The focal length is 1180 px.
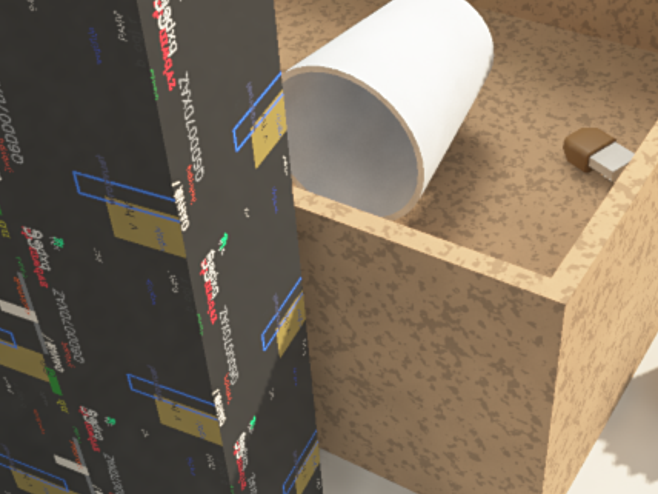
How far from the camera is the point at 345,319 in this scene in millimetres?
379

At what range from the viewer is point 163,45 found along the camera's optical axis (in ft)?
0.791

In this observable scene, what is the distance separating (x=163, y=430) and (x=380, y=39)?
22.4 centimetres

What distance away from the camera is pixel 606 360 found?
398 millimetres

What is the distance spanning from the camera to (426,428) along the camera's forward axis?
393 millimetres

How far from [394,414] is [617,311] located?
81 mm

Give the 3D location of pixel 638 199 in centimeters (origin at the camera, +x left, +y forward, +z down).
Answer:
(-9.2, 35.6, -1.4)

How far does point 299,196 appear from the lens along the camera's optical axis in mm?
360

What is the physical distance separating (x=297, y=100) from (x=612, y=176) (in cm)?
14.3

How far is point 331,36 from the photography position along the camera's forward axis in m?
0.634

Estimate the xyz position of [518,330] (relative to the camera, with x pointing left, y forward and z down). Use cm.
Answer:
(-5.4, 33.7, 2.4)

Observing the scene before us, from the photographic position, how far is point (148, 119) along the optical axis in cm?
24.9

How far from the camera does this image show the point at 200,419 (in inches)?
12.59

